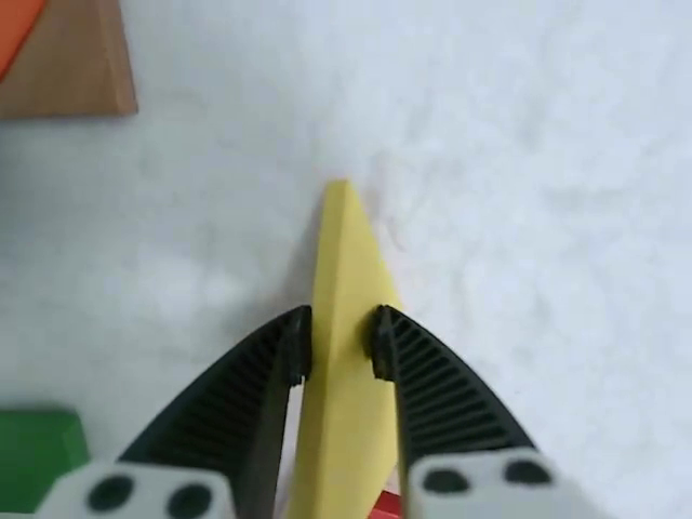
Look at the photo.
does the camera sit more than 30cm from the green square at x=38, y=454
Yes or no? No.
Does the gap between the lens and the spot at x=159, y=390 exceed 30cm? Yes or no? No.
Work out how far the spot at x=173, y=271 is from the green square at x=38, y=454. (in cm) ~7.3cm.
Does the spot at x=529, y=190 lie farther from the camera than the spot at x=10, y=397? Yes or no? No.
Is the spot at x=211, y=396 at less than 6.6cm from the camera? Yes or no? No.
